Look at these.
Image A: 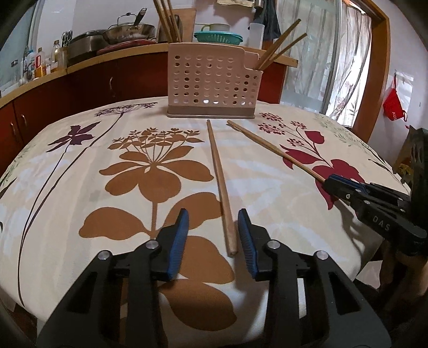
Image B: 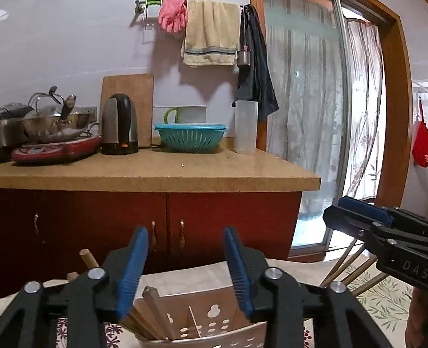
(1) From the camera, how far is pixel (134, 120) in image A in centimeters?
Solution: 28.7
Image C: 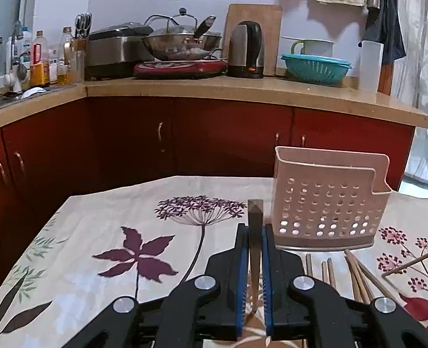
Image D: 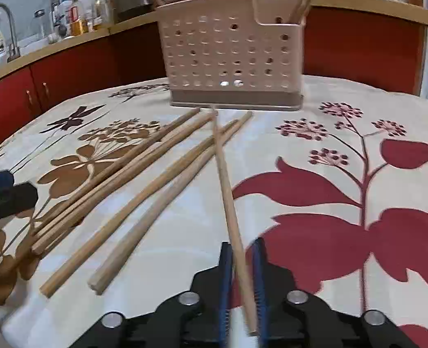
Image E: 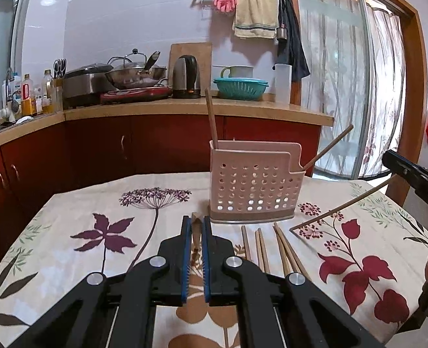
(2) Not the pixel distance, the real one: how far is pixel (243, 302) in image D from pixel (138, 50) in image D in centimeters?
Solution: 98.2
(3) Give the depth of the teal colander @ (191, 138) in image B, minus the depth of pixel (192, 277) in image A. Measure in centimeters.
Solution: 71.0
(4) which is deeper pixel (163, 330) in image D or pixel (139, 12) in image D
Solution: pixel (139, 12) in image D
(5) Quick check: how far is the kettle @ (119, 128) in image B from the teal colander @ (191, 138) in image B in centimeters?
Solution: 26.6
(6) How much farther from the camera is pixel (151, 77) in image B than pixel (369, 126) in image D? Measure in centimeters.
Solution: 70.9
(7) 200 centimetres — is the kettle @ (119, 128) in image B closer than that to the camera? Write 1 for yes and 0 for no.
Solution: 1
